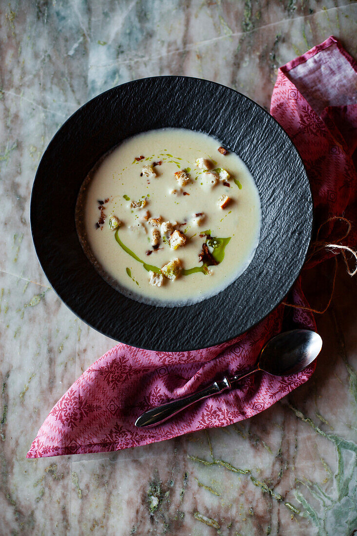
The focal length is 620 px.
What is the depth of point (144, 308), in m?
0.595
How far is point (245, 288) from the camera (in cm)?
59.1
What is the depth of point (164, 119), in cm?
61.9
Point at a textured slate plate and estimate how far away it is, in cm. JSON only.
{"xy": [236, 138], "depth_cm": 61.3}
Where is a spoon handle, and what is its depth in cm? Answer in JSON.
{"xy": [185, 401], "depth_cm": 61.3}
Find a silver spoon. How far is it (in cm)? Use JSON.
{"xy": [268, 362], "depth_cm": 61.7}
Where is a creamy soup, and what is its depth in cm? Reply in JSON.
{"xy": [169, 217], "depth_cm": 60.8}
